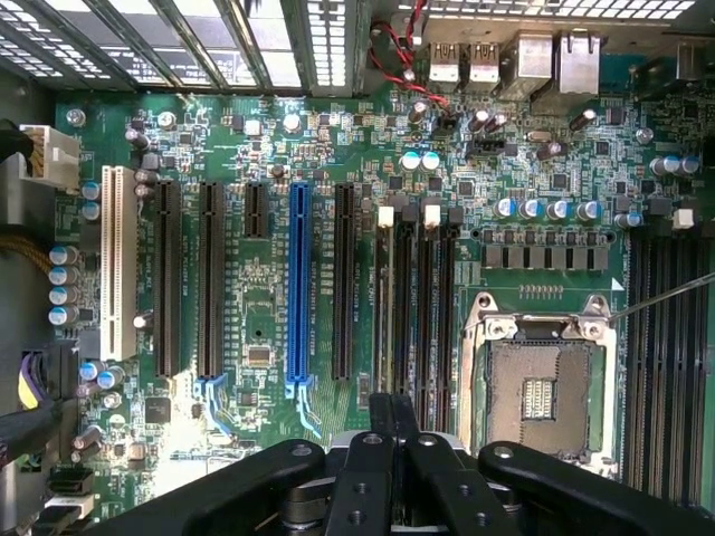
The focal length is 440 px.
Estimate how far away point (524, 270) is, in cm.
21.1
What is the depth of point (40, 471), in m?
0.182
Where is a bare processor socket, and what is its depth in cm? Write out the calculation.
Pixel: (540, 385)
Opposite edges: (460, 380), (614, 383)
Size in the image = sqrt((614 - 460)^2 + (383 - 380)^2) = 154 px
Real size: about 7.7 cm
Distance from the camera = focal length * real size / size in the image = 440 * 7.7 / 154 = 22.0 cm
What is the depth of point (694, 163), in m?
0.207
